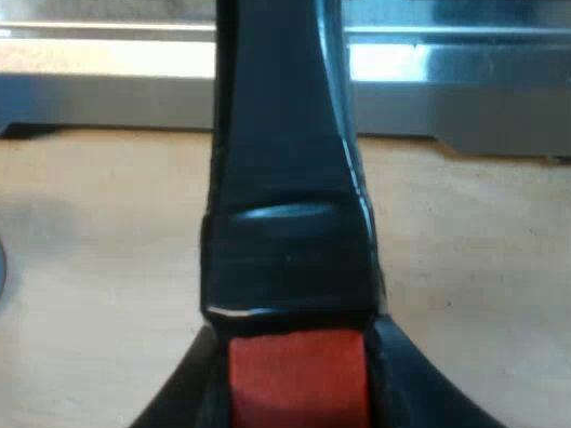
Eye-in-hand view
Estimate depth: the point at x=119, y=277. I need it in cm. Roughly is fine.
Answer: 25 cm
Determine whether the handle @ x=289, y=158 or the point at x=437, y=365 is closer to the camera.
Answer: the handle @ x=289, y=158
From the camera, how far is the point at x=446, y=416? I need it in cm. Roughly is fine.
Answer: 8 cm
How far do you reckon the point at x=228, y=258 is from the point at x=437, y=365? I need it in cm. Roughly is fine.
Answer: 16 cm
If you stretched a string from the point at x=207, y=391 straight to the handle @ x=289, y=158, how long would it be? I need it in cm. Roughly is fine.
Answer: 3 cm
Now find how far the point at x=119, y=277 is from the point at x=229, y=243. I need it in cm. Roughly is fine.
Answer: 17 cm
Give the depth of the point at x=229, y=243 relative to the camera. I need it in cm. Roughly is fine.
Answer: 9 cm
